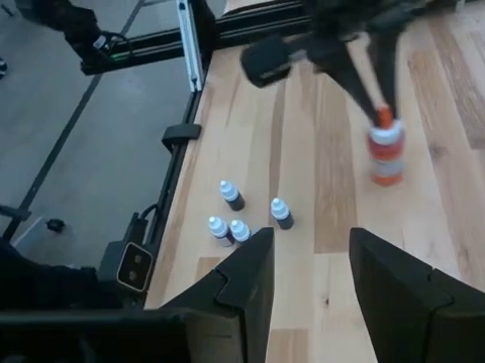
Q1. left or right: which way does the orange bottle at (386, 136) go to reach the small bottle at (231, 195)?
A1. left

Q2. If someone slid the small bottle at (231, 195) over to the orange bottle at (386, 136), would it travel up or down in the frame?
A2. up

